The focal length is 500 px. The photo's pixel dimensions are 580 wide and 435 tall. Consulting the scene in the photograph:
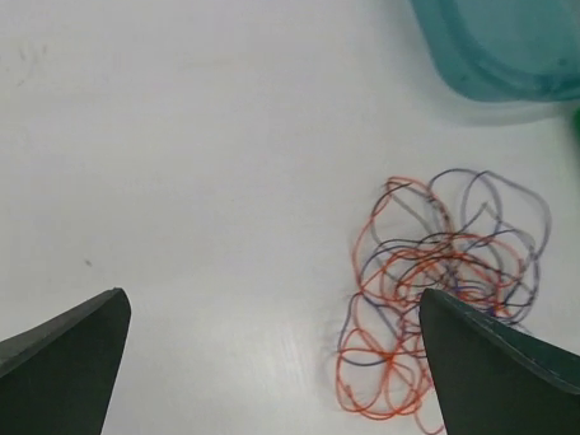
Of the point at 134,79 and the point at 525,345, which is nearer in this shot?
the point at 525,345

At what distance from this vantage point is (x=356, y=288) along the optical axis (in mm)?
452

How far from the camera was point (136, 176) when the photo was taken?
1.451 ft

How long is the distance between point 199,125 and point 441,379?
1.253 ft

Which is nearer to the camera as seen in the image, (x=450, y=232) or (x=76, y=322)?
(x=76, y=322)

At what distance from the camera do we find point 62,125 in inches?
17.45

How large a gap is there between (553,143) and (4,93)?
1.797 feet

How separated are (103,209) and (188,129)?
107 mm

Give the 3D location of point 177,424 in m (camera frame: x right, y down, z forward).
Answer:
(-0.091, 0.166, 0.390)

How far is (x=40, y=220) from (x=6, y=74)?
14.2cm

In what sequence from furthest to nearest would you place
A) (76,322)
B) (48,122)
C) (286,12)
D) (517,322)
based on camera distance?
(286,12) > (517,322) > (48,122) > (76,322)

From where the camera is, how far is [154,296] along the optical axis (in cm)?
41.5

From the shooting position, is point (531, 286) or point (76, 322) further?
point (531, 286)

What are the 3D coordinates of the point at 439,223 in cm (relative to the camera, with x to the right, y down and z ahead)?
(14.5, 0.6, 48.8)

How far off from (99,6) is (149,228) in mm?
226

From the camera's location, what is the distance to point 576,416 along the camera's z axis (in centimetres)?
7.1

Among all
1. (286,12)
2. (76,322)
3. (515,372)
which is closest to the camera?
(515,372)

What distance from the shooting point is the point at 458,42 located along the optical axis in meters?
0.46

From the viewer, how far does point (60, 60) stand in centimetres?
46.0

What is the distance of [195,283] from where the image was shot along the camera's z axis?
0.42 m

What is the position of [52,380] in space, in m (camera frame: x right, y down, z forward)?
(-0.048, 0.033, 0.098)

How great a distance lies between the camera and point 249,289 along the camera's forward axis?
43.3 centimetres

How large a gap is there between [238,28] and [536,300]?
397 millimetres
